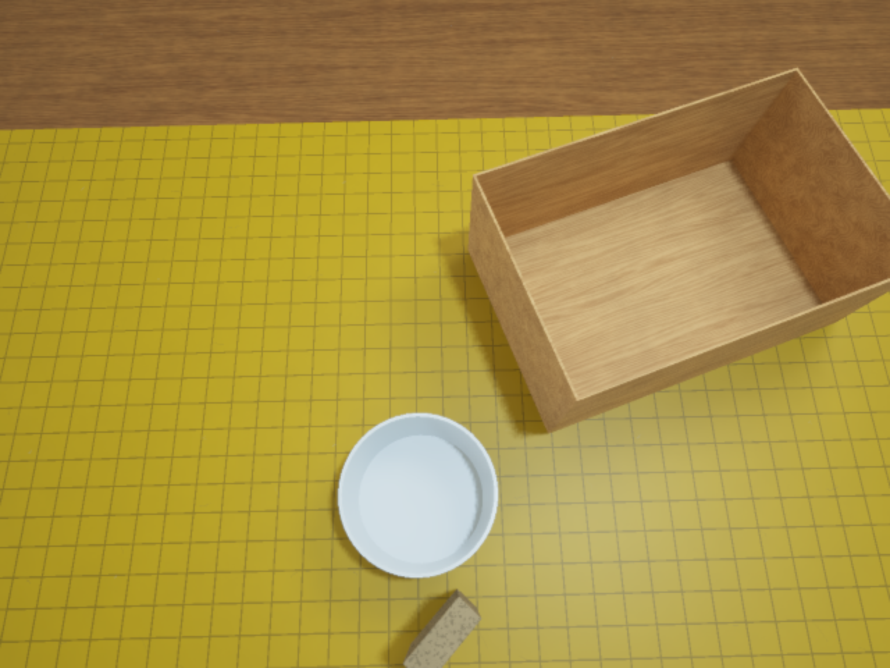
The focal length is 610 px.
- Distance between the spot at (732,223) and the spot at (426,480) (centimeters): 47 cm
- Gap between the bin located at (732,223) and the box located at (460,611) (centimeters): 18 cm
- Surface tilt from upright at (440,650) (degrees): 90 degrees
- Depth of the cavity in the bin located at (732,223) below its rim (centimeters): 15 cm
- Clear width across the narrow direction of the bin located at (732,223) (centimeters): 23 cm
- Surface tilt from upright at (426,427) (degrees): 9 degrees
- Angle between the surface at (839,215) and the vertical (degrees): 0 degrees
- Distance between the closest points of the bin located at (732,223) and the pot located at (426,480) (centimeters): 8 cm
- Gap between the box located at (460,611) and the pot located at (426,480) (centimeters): 2 cm
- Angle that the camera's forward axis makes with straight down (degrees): 19 degrees
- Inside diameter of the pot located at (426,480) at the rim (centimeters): 14 cm
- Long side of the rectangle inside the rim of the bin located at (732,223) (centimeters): 35 cm
